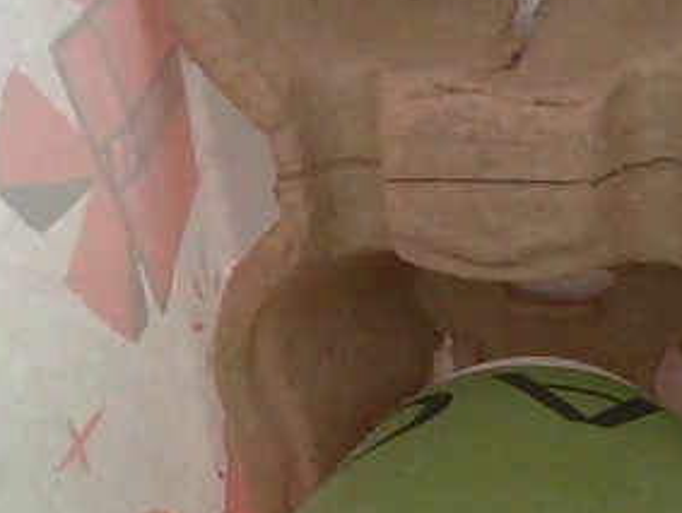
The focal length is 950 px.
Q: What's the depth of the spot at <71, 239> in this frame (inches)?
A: 5.4
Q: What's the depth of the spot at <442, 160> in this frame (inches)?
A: 5.5
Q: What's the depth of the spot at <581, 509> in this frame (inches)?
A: 3.0
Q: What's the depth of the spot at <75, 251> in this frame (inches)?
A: 5.4
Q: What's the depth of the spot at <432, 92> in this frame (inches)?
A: 5.5
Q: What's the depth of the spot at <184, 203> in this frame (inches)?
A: 6.6
